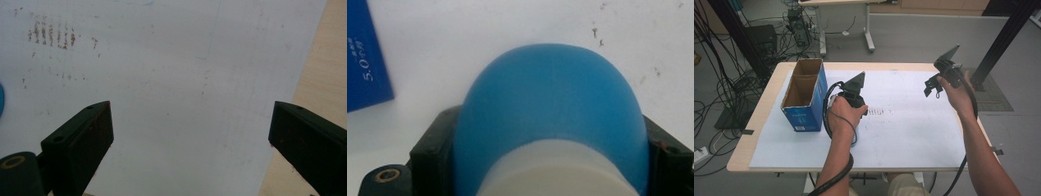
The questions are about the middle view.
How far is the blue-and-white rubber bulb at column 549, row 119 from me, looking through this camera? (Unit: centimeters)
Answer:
7.3 cm
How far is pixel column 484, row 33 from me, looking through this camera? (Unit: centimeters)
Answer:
22.0 cm
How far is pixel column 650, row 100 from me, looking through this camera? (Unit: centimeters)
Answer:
22.4 cm
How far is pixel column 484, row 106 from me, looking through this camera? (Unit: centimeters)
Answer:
8.0 cm
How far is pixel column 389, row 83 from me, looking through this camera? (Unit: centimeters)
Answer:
22.4 cm
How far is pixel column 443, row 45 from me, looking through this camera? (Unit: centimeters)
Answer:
22.3 cm
